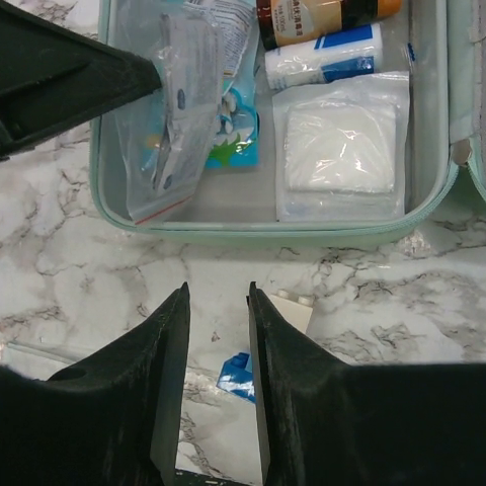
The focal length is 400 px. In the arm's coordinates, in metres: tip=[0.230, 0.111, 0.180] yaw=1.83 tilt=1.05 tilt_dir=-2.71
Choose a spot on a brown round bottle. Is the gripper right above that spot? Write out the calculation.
Brown round bottle: at (287, 20)
Going straight down, the gripper lands at: (283, 300)
Gap right in the picture ≈ 0.014 m
Gap up in the picture ≈ 0.199 m
Picture right, in the arm's axes = (cos(yaw), sin(yaw)) = (cos(1.83), sin(1.83)) = (-0.256, 0.967)
Picture up, in the arm's axes = (-sin(yaw), cos(yaw)) = (-0.967, -0.256)
Move = gap right × picture right + gap up × picture up = 0.014 × (-0.256, 0.967) + 0.199 × (-0.967, -0.256) = (-0.196, -0.037) m
Goal = tip + move = (0.230, 0.111) + (-0.196, -0.037) = (0.034, 0.074) m
Distance to move = √((-0.196)² + (-0.037)²) = 0.199 m
Lined up (within 0.02 m)? 0.199 ≥ 0.02, so no
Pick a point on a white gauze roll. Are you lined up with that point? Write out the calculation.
White gauze roll: at (345, 55)
Going straight down, the gripper lands at: (283, 300)
Gap right in the picture ≈ 0.053 m
Gap up in the picture ≈ 0.170 m
Picture right, in the arm's axes = (cos(yaw), sin(yaw)) = (cos(1.83), sin(1.83)) = (-0.256, 0.967)
Picture up, in the arm's axes = (-sin(yaw), cos(yaw)) = (-0.967, -0.256)
Move = gap right × picture right + gap up × picture up = 0.053 × (-0.256, 0.967) + 0.170 × (-0.967, -0.256) = (-0.178, 0.008) m
Goal = tip + move = (0.230, 0.111) + (-0.178, 0.008) = (0.052, 0.119) m
Distance to move = √((-0.178)² + 0.008²) = 0.178 m
Lined up (within 0.02 m)? 0.178 ≥ 0.02, so no
